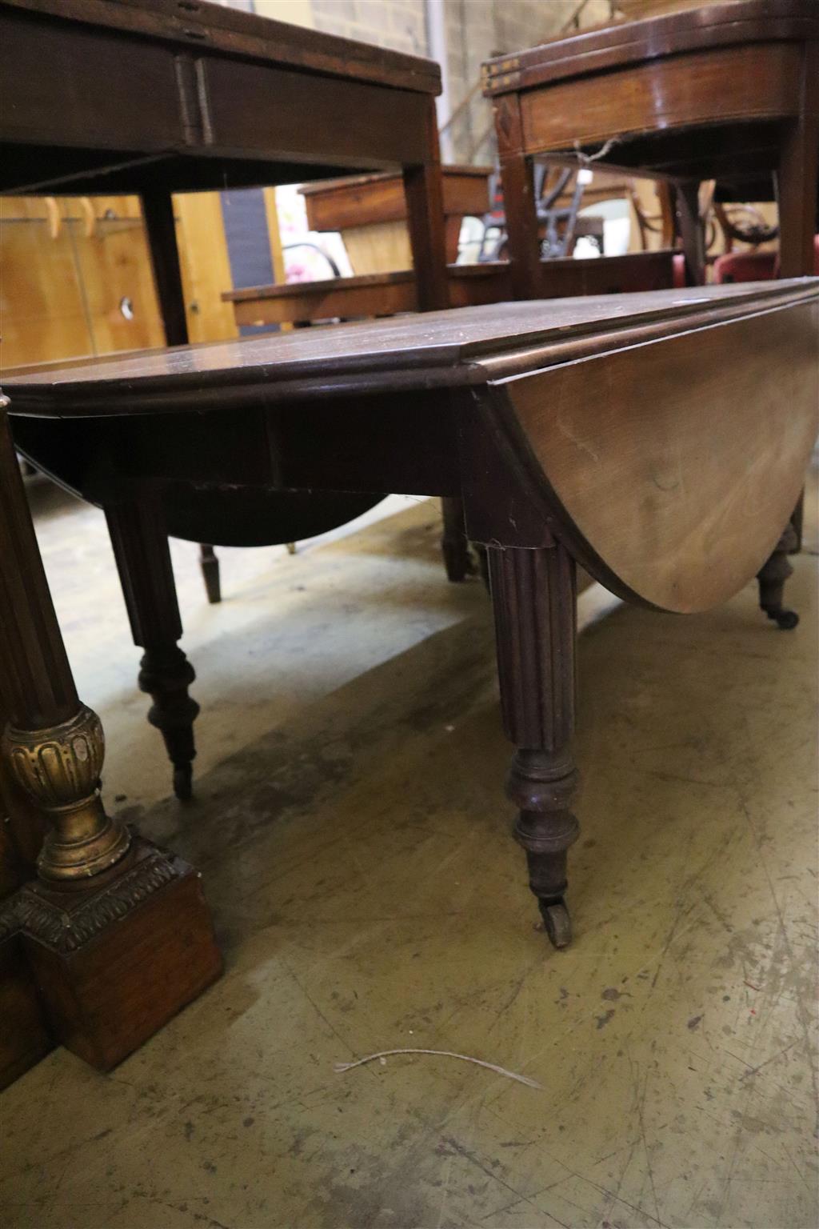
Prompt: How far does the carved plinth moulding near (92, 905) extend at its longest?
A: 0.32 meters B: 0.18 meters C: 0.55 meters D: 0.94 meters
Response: B

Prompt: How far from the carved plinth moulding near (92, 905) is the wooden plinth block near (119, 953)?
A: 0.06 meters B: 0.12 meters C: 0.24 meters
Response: A

